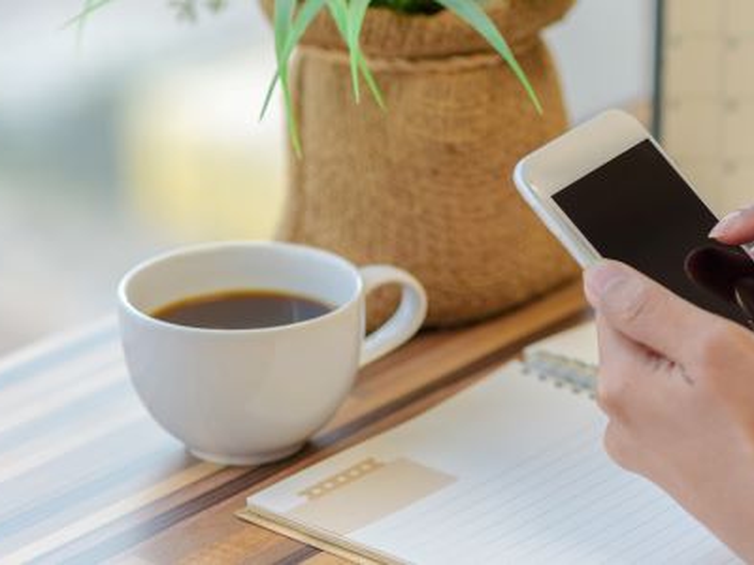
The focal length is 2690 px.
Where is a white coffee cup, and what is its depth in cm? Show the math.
Location: (259, 362)
Endpoints: (131, 373), (425, 309)
Size in the image = sqrt((425 - 131)^2 + (373 - 309)^2) = 301 px
True size ≈ 10.4 cm
Distance from the camera = focal length * true size / size in the image = 2690 * 10.4 / 301 = 92.9 cm
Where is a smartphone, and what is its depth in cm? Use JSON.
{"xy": [670, 240], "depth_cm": 91.3}
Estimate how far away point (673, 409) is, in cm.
82.7
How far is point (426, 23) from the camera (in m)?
0.997
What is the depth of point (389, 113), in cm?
101.6
